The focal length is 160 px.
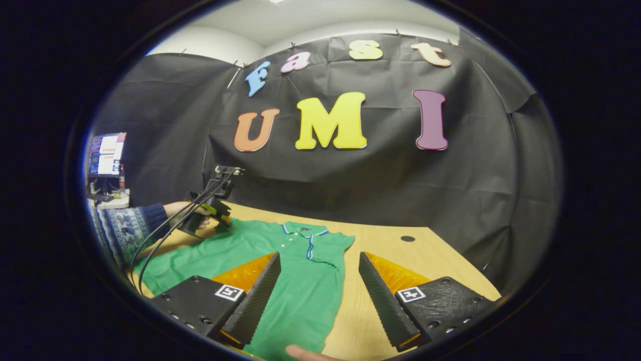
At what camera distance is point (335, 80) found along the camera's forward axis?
65.6cm

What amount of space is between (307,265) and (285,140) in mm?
662

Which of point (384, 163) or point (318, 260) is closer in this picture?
point (318, 260)

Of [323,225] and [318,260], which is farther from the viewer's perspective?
[323,225]

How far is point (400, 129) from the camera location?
555 mm

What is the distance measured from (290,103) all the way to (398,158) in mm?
649

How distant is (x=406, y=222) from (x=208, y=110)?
1533 millimetres

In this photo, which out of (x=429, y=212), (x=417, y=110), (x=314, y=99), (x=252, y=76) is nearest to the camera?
(x=417, y=110)

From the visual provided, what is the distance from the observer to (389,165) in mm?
611

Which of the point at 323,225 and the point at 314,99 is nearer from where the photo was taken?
the point at 323,225

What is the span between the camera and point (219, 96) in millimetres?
928

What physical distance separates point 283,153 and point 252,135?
0.892 feet

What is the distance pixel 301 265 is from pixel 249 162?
726mm

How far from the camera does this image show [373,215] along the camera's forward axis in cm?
67.4

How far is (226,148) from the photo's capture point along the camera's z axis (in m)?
0.889

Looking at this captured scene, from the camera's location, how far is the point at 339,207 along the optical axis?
724 millimetres

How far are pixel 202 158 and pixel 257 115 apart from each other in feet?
1.765

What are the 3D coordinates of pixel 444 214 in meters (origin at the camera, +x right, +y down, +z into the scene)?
(0.526, 0.143, 0.524)

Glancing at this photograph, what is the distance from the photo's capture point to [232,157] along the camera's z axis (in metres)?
0.883

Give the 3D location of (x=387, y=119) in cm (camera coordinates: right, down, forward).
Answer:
(27.5, -30.7, 57.5)

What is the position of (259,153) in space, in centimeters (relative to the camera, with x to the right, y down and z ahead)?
(-34.4, -19.8, 82.5)

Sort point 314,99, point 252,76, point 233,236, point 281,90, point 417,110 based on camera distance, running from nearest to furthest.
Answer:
point 233,236, point 417,110, point 314,99, point 281,90, point 252,76

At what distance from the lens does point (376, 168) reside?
0.632 m
